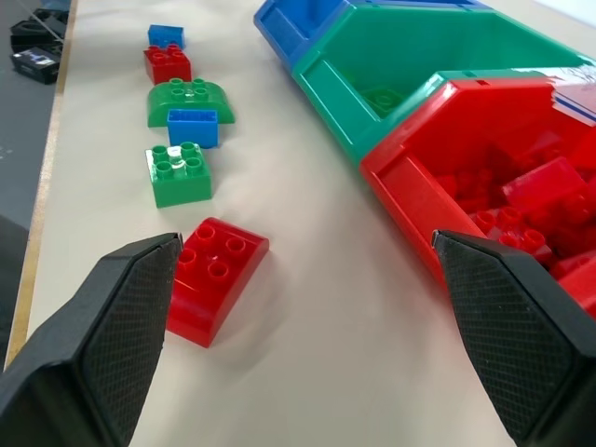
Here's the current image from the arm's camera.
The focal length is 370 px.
How far is it from the small green brick seen at x=182, y=173 over to the larger green brick seen at x=191, y=101? 8.1 centimeters
What's the depth of the small blue brick seen at x=193, y=127 in this frame? 24.1 centimeters
The red sloped wedge and the larger green brick seen at x=191, y=101: which is further from the camera? the larger green brick
How wide does the hand have to open to take the small green brick seen at x=182, y=173? 3.2 centimeters
